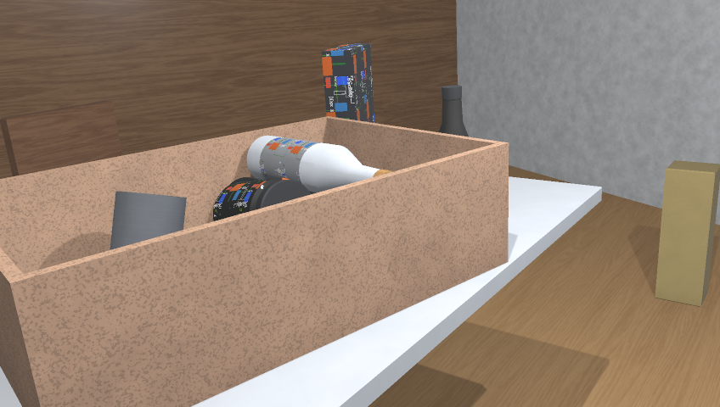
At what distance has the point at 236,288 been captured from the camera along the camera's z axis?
61.3 cm

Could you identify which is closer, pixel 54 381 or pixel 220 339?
pixel 54 381

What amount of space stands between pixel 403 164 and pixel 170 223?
14.57 inches

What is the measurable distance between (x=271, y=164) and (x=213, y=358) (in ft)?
1.334

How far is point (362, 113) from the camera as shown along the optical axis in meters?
1.194

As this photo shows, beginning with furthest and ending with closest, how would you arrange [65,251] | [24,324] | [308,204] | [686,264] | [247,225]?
[686,264] > [65,251] > [308,204] > [247,225] > [24,324]

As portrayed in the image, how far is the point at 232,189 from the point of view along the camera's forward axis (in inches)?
32.21

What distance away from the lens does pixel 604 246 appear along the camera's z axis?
2737 millimetres

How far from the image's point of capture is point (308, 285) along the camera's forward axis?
2.196 ft

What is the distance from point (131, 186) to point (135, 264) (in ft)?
1.350

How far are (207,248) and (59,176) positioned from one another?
38.9cm

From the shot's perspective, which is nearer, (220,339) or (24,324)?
(24,324)

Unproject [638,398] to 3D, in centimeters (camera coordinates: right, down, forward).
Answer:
(74.8, 52.4, 171.0)

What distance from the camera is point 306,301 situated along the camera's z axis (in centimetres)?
67.1

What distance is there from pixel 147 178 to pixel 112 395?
0.445 metres

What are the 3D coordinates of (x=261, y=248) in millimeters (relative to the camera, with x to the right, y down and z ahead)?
(-97, 45, 623)

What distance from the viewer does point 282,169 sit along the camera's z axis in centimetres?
93.8

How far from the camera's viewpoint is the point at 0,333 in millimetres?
621

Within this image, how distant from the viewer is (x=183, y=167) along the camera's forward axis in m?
0.970

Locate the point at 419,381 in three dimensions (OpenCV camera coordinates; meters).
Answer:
(0.174, 0.520, 1.847)

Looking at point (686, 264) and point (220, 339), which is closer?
point (220, 339)

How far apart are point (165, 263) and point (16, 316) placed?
12.1 centimetres

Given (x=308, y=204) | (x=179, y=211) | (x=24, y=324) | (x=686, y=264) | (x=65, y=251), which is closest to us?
(x=24, y=324)
